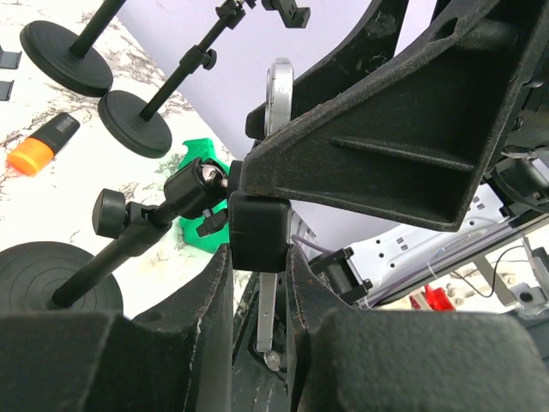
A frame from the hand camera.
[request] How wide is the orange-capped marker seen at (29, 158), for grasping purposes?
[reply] I'd say 2.8 cm.
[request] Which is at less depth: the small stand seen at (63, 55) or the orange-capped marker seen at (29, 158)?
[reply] It's the orange-capped marker.
